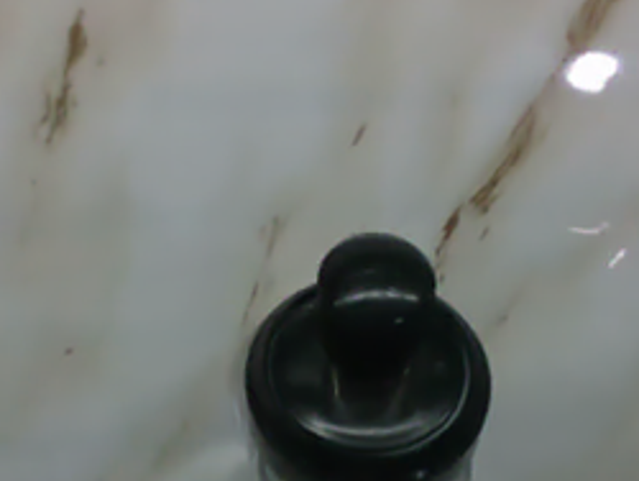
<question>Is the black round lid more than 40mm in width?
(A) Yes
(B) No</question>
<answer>A</answer>
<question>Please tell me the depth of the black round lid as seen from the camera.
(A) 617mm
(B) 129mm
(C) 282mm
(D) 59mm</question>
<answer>C</answer>
